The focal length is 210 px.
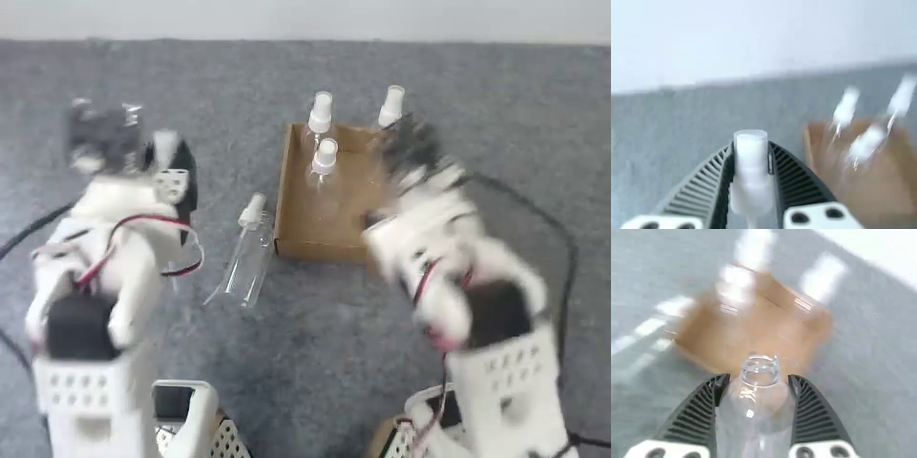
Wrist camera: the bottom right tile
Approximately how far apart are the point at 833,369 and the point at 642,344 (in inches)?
11.55

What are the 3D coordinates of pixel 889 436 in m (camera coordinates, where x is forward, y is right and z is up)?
(0.328, 0.184, -0.142)

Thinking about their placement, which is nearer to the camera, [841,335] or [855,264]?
[841,335]

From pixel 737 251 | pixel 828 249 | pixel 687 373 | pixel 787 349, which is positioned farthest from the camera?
pixel 828 249

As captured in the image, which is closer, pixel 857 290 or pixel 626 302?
pixel 626 302

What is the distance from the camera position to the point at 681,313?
1.104ft

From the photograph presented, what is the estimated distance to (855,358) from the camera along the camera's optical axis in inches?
14.83

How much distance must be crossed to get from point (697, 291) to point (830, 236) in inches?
12.74

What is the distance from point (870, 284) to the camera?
46.4cm

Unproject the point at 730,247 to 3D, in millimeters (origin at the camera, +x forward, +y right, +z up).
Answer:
(417, -74, 185)

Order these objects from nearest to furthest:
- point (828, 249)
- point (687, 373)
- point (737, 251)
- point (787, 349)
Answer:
point (687, 373)
point (787, 349)
point (737, 251)
point (828, 249)

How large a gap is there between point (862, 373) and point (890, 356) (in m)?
0.07

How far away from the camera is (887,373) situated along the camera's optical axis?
14.84 inches

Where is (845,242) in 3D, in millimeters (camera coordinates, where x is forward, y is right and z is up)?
(481, 171, 225)

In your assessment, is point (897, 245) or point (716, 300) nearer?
point (716, 300)

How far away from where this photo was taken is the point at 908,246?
0.46 m

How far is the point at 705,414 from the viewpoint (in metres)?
0.09

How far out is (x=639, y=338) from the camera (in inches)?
12.06

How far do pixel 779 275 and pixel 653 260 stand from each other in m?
0.22

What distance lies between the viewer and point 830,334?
388 mm

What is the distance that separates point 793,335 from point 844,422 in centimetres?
15.6

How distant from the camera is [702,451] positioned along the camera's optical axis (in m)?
0.07

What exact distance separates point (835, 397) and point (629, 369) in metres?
0.30
